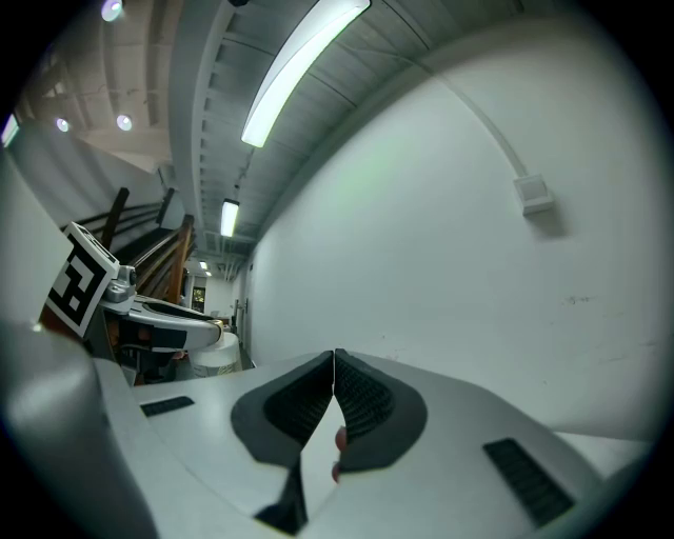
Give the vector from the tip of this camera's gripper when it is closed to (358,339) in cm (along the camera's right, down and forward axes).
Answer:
(9.1, 22.9, 51.7)

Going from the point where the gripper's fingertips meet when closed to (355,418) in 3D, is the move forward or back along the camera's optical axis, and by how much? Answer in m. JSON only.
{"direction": "back", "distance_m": 0.031}

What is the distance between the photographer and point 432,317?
1.363ft

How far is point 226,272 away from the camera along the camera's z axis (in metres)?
3.980

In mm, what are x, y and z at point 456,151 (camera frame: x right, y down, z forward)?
(400, -407, 386)

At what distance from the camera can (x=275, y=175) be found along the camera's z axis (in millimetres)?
1643

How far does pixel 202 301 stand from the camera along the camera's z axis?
12.912 ft

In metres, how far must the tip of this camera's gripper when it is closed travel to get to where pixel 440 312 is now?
0.423

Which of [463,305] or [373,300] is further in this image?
[373,300]

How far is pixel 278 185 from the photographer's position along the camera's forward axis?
1822mm

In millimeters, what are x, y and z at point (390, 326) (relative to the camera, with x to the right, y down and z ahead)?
(181, 194, 521)

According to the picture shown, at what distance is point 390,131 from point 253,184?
1.805m

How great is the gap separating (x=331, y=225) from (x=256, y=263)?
2.158 m

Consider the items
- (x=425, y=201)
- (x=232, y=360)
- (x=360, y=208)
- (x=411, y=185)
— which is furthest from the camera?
(x=360, y=208)

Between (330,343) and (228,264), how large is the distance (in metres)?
4.347

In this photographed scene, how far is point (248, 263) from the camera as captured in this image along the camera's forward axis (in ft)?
11.225

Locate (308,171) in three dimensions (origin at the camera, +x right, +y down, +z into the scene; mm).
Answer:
(-291, -970, 1377)

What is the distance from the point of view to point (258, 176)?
5.331ft

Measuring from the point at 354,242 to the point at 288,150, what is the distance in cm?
135.8

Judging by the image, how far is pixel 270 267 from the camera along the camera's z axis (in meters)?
1.827

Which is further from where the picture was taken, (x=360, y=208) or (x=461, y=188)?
(x=360, y=208)

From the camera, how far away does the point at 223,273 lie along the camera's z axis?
4.041 metres

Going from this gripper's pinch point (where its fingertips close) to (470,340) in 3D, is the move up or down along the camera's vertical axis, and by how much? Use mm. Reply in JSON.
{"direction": "down", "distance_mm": 126}

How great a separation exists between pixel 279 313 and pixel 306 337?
0.551 meters

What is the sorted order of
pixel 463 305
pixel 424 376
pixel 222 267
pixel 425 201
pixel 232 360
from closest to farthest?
pixel 424 376 → pixel 232 360 → pixel 463 305 → pixel 425 201 → pixel 222 267

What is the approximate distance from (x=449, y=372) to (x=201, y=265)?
5.210 meters
